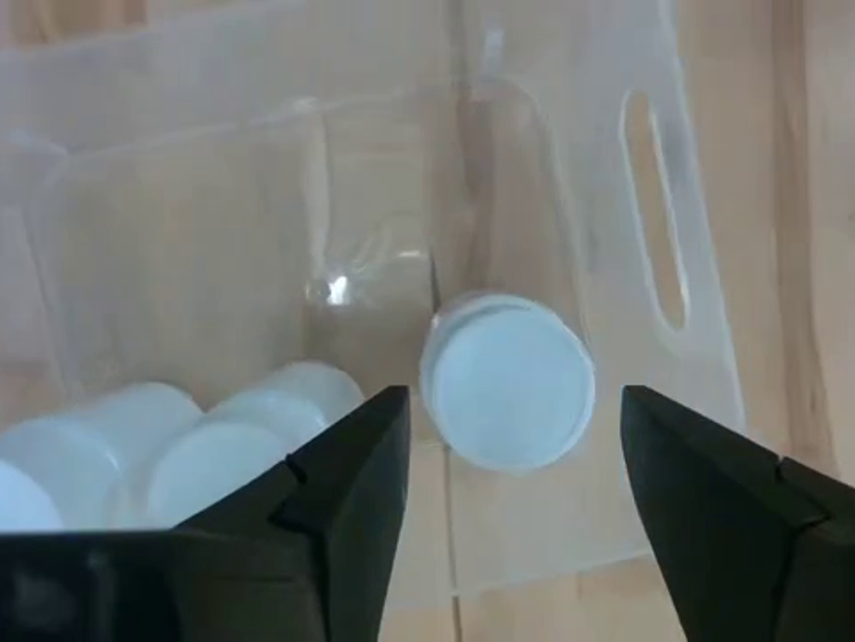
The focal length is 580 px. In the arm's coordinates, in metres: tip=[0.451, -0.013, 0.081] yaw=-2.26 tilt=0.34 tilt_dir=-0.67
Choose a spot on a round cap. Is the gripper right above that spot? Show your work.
Round cap: at (506, 375)
Where the gripper would land: (522, 406)
Offset right in the image ~ -0.003 m
Offset up in the image ~ 0.007 m
Image right, in the arm's axes = (cos(yaw), sin(yaw)) = (cos(-2.26), sin(-2.26)) = (-0.636, -0.772)
Image up, in the arm's axes = (-sin(yaw), cos(yaw)) = (0.772, -0.636)
Move = offset right * image right + offset up * image up = -0.003 * (-0.636, -0.772) + 0.007 * (0.772, -0.636) = (0.007, -0.002) m
Target = tip + move = (0.451, -0.013) + (0.007, -0.002) = (0.458, -0.015) m
Distance to move = sqrt(0.007**2 + (-0.002)**2) = 0.007 m
Lined up (within 0.02 m)? 0.007 < 0.02, so yes
